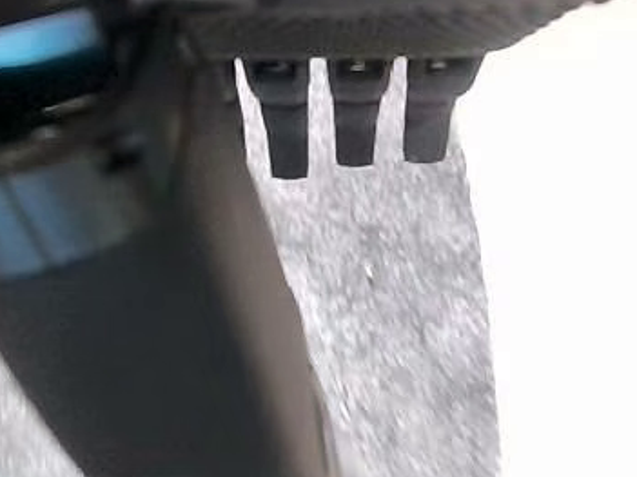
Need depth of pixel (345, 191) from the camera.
575 mm

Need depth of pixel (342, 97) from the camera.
121 mm

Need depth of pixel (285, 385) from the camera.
81 mm

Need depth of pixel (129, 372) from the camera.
66 mm

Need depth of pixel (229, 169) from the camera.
68 mm

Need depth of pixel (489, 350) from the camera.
583 mm

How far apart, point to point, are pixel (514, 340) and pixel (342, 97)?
531 mm

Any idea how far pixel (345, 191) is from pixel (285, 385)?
500 mm

